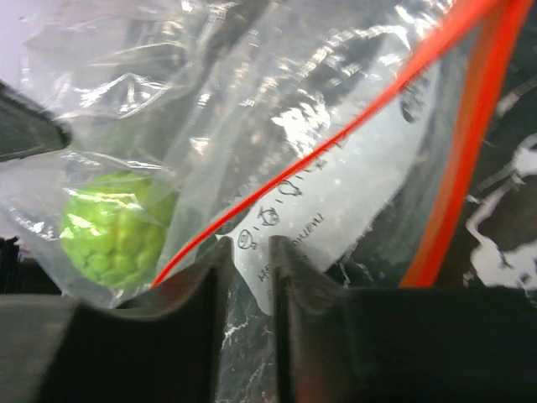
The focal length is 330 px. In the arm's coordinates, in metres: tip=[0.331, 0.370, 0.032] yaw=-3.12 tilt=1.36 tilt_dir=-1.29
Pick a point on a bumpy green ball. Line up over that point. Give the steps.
Bumpy green ball: pixel (112, 237)
Spot straight below the gripper: (267, 245)
Error right in the picture ≈ -0.076 m
Error up in the picture ≈ 0.012 m
Picture right, in the arm's axes = (cos(yaw), sin(yaw)) = (cos(-3.12), sin(-3.12)) = (-1.000, -0.022)
Picture up, in the arm's axes = (-sin(yaw), cos(yaw)) = (0.022, -1.000)
Move = error right × picture right + error up × picture up = -0.076 × (-1.000, -0.022) + 0.012 × (0.022, -1.000) = (0.076, -0.010) m
Goal = tip + move = (0.331, 0.370) + (0.076, -0.010) = (0.407, 0.360) m
Distance to move = √(0.076² + (-0.010)²) = 0.077 m
Lined up to begin with (within 0.02 m)? 0.077 ≥ 0.02, so no
